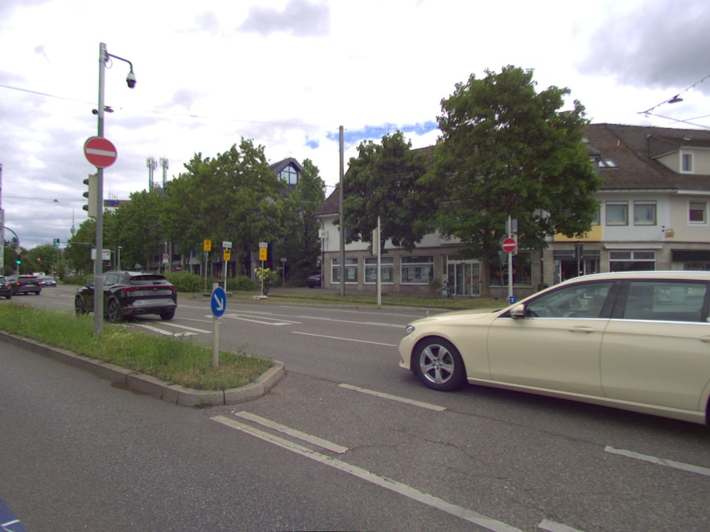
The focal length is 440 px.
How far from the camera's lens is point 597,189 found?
21242 millimetres

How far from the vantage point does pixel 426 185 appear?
22850mm

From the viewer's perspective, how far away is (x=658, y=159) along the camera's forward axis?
100 feet

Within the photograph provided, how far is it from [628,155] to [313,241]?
92.9ft

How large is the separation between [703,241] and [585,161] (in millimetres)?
13952

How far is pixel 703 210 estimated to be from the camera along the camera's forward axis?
29.1 metres

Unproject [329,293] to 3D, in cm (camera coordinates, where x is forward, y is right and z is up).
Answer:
(3547, -208, -212)

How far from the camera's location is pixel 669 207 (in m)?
28.4

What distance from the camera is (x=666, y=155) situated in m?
29.9

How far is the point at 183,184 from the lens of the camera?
45.9 meters

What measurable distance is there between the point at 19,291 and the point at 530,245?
3163 cm

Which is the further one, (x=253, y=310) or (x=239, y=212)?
(x=239, y=212)

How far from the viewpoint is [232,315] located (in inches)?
627

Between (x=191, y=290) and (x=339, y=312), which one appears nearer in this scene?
(x=191, y=290)

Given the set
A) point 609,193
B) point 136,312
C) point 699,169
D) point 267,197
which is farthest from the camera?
point 267,197

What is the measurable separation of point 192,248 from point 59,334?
41.9 meters

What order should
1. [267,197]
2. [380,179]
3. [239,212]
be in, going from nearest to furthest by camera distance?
[380,179], [239,212], [267,197]

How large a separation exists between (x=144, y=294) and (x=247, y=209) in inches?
1025

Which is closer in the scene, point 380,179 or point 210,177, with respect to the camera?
point 380,179

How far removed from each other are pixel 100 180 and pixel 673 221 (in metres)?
31.7

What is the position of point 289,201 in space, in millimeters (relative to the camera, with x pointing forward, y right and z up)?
(41002, -6161, 5831)

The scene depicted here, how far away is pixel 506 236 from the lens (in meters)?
21.6

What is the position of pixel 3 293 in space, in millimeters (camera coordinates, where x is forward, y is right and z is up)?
(23728, -19839, -1491)
